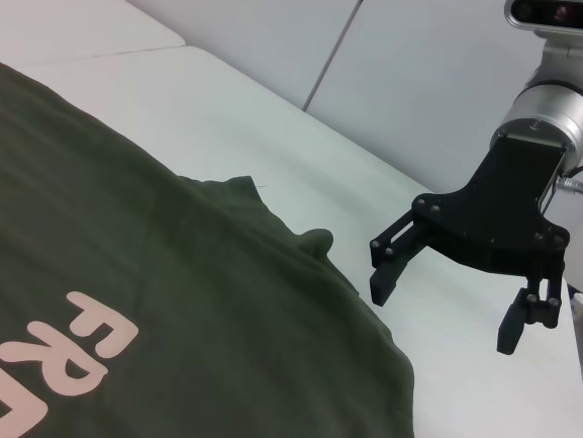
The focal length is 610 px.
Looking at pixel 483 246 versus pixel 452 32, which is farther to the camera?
pixel 452 32

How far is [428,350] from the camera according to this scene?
482 millimetres

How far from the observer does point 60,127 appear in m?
0.493

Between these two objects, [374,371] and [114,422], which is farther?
[374,371]

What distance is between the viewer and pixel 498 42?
71.6 centimetres

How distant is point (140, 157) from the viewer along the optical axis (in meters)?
0.487

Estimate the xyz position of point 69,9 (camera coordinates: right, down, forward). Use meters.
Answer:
(-0.260, -0.245, 0.729)

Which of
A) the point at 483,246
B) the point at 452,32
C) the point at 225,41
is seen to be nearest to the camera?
the point at 483,246

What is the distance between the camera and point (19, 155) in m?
0.441

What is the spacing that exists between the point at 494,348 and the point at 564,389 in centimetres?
6.9

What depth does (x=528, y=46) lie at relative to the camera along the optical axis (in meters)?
0.703

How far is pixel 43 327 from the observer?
0.326 m

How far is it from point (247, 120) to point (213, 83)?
8.5cm

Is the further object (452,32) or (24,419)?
(452,32)

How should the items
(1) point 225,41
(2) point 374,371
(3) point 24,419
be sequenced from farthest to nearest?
1. (1) point 225,41
2. (2) point 374,371
3. (3) point 24,419

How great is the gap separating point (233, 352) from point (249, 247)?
0.343ft

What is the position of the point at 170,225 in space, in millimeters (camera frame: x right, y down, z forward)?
(-88, 4, 447)

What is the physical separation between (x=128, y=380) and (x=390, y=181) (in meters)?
0.500

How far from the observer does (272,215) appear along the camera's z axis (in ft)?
1.755

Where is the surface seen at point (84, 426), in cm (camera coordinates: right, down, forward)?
(-9.6, 9.7, 28.9)

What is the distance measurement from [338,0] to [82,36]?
308 mm

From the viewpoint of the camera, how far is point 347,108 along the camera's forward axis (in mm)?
809

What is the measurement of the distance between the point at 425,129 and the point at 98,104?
0.406m
